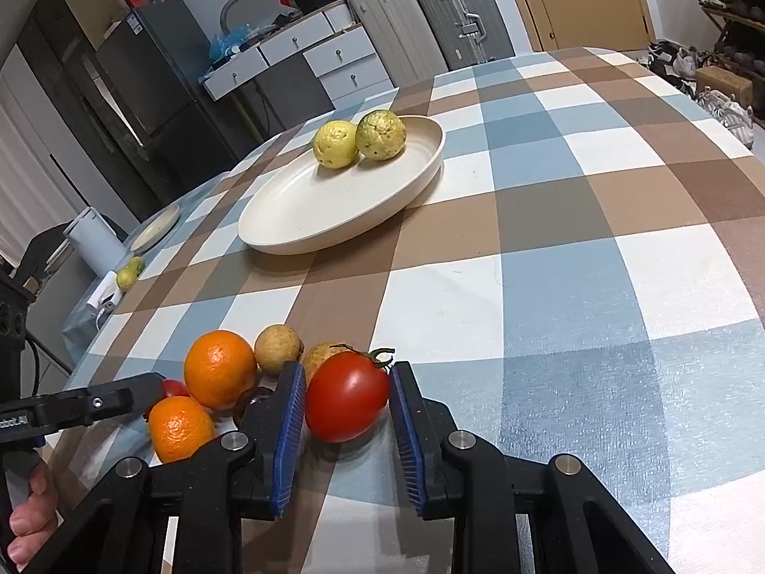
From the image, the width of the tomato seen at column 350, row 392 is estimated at 2.6 centimeters.
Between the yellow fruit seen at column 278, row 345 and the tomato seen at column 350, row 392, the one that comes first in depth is the tomato.
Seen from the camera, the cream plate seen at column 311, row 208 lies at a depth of 28.3 centimeters.
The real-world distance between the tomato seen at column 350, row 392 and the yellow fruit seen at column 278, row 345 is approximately 6.0 centimeters.
